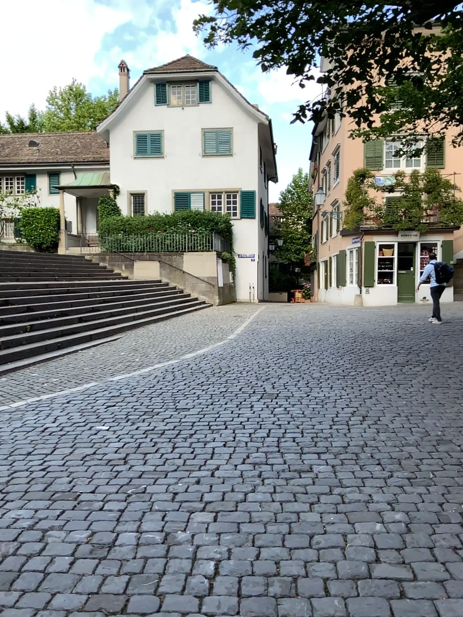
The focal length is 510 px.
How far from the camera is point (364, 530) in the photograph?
278cm

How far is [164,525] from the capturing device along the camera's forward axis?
2.88 meters

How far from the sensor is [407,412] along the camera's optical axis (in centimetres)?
481

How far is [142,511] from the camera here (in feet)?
10.1

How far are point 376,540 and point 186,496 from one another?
119 centimetres

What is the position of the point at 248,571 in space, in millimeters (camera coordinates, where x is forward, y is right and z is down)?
(2432, 76, 1257)

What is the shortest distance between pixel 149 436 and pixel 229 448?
0.78 m

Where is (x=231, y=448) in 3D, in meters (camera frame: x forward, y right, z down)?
(4.11, -0.01, 1.14)

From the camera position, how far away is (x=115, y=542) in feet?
8.94

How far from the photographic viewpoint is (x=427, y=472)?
11.5 ft

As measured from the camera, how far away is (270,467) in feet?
12.1

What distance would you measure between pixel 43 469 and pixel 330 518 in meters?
2.10

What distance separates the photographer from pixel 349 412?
194 inches

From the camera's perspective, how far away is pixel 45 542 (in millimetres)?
2746

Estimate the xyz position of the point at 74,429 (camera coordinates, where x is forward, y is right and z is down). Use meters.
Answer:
(4.69, -1.44, 1.12)
